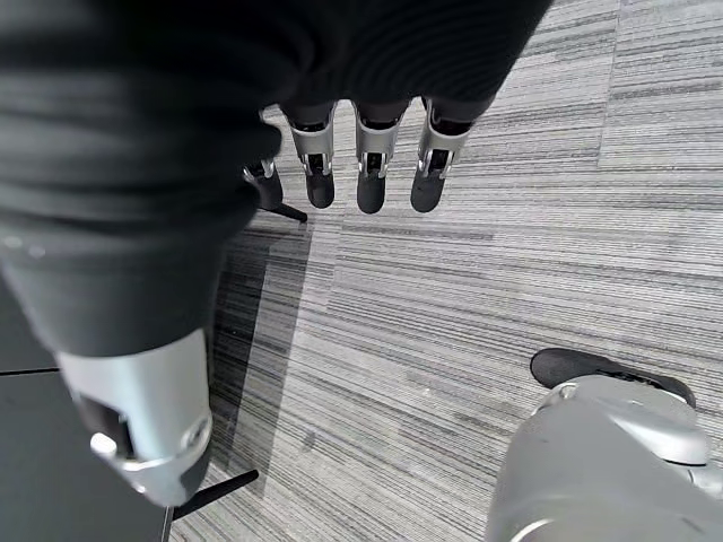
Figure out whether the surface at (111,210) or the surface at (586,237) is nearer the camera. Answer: the surface at (111,210)
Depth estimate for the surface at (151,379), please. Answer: 6.7 centimetres
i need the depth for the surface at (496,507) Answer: 19.5 centimetres
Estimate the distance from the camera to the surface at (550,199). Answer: 56.6 centimetres
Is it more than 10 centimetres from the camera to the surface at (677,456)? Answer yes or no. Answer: yes
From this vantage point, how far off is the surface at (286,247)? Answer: 92.1 centimetres
